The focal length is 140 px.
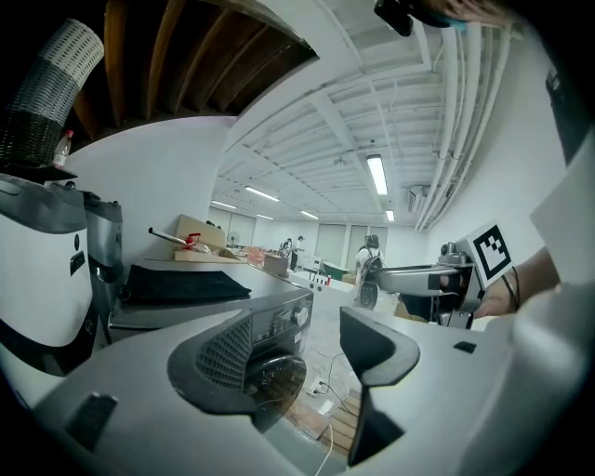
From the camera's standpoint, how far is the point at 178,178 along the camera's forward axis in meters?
1.140

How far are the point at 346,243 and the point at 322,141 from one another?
4150 millimetres

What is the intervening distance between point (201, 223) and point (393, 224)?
18.543 feet

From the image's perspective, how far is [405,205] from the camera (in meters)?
3.412

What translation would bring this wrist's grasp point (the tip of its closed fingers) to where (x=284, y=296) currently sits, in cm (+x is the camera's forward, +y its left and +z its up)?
(33.9, 5.2, -13.2)

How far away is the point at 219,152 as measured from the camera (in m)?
1.472

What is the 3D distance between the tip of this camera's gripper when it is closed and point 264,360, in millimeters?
363

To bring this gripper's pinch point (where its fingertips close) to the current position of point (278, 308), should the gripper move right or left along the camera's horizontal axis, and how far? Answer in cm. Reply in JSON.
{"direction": "left", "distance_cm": 6.4}

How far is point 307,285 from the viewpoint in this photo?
308.1 cm

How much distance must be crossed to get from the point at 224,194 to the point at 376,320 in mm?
5882

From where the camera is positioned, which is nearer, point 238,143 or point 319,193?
point 238,143

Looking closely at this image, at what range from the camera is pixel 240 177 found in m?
3.526

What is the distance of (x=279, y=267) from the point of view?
4767 millimetres

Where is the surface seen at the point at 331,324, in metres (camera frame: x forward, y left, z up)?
(2.339, -0.615, -1.567)

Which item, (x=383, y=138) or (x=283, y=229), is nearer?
(x=383, y=138)

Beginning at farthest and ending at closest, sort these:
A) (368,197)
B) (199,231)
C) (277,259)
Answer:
(277,259), (368,197), (199,231)

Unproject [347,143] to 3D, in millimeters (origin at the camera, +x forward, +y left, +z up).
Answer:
(1593, -651, 1292)

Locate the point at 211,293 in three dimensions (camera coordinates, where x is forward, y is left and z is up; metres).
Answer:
(0.335, 0.237, -0.144)

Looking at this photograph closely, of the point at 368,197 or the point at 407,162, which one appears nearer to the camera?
the point at 407,162

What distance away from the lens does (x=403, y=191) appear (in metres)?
2.733

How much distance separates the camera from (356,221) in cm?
537.4

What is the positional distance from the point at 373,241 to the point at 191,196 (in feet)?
8.800

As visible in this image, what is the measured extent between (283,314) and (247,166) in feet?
11.207

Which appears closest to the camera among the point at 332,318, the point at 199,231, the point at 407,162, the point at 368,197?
the point at 199,231

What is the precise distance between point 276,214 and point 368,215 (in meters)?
3.764

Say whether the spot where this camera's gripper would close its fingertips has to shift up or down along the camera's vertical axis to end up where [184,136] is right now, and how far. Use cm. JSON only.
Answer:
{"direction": "up", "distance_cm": 117.0}

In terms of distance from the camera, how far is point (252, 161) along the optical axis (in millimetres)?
2511
